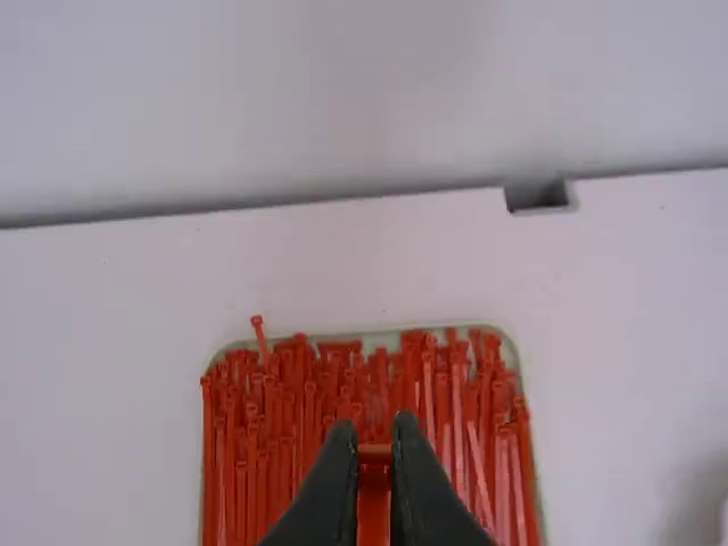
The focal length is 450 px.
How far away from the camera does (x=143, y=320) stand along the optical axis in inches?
15.78

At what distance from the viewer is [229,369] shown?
37.3 cm

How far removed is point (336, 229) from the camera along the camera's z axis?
1.379 ft

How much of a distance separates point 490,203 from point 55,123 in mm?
368

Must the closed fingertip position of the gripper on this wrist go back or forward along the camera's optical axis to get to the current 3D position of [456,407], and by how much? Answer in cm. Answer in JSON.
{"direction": "forward", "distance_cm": 25.6}

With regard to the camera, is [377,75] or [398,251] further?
[398,251]

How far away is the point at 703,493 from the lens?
337 millimetres

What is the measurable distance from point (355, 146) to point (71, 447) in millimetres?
350

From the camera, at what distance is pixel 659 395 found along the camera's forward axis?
36.0cm

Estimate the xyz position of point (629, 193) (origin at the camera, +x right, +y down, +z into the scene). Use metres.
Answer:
(0.242, -0.079, 0.417)

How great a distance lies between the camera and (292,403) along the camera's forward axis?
0.355 metres

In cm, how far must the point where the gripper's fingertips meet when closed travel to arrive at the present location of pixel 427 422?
26.9

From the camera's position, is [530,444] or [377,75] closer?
[377,75]

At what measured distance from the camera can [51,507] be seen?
0.355 meters

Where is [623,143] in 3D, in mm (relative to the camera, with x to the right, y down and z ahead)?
(227, -121, 400)

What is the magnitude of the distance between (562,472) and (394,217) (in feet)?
0.845

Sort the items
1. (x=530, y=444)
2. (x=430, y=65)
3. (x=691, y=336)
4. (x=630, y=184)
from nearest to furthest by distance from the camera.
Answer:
(x=430, y=65) < (x=530, y=444) < (x=691, y=336) < (x=630, y=184)

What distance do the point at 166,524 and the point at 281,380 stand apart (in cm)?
14.2

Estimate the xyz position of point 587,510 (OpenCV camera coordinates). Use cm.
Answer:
(16.4, 17.8, 33.7)

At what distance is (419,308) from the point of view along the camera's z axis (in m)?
0.392

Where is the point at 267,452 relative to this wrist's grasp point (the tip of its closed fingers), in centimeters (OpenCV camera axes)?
(-8.3, 10.2, 25.0)

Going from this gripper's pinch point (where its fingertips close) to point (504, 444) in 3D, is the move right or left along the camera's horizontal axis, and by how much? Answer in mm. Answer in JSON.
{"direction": "right", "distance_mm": 101}

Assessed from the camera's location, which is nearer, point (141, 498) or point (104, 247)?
point (141, 498)

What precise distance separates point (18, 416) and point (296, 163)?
1.069ft

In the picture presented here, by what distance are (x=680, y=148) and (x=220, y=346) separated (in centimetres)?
46.1

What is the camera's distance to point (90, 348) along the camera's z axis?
395mm

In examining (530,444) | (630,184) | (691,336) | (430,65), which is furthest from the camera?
(630,184)
